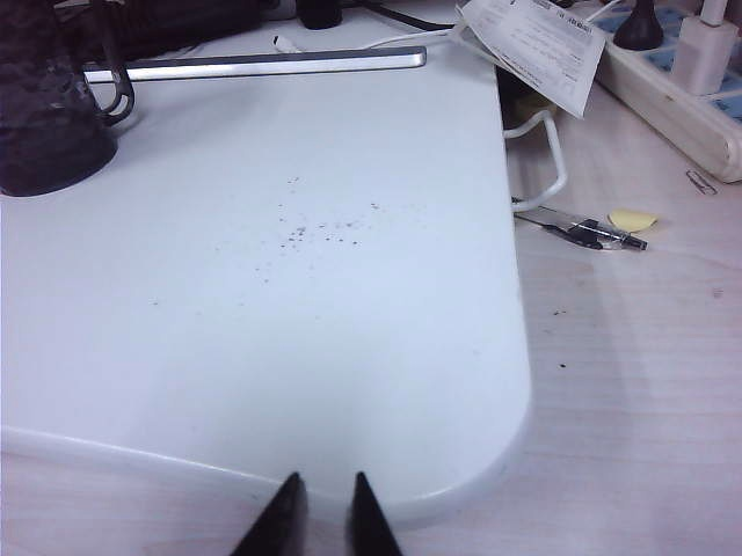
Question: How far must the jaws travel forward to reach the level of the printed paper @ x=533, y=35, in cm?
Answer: 35.7 cm

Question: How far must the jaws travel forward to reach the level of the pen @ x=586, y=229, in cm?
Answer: 21.4 cm

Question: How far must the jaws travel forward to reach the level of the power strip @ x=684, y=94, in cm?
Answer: 30.4 cm

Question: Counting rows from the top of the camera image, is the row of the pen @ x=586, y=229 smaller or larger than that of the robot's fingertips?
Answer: smaller

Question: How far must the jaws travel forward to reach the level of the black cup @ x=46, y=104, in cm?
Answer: 22.2 cm

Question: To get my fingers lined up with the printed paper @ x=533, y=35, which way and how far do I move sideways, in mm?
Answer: 114 mm to the right

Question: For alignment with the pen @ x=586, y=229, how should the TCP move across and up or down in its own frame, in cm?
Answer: 12.5 cm to the right and 5.5 cm down

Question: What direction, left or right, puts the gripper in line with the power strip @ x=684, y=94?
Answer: right

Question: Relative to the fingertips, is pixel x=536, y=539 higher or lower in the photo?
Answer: lower

